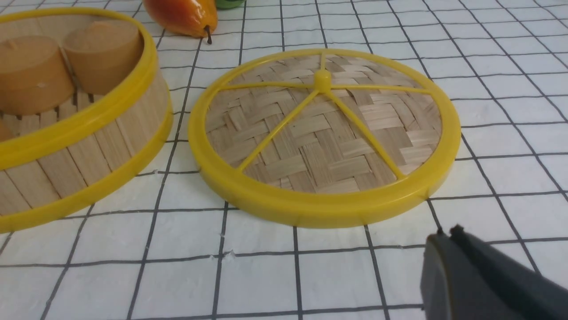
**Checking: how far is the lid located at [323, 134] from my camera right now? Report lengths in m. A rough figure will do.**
0.29 metres

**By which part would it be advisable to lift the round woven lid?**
By its central knob

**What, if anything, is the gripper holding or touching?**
The gripper is not holding or touching anything.

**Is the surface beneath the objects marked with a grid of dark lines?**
Yes, the white surface is marked with a grid of dark lines.

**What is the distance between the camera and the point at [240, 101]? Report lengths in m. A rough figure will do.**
0.34 metres

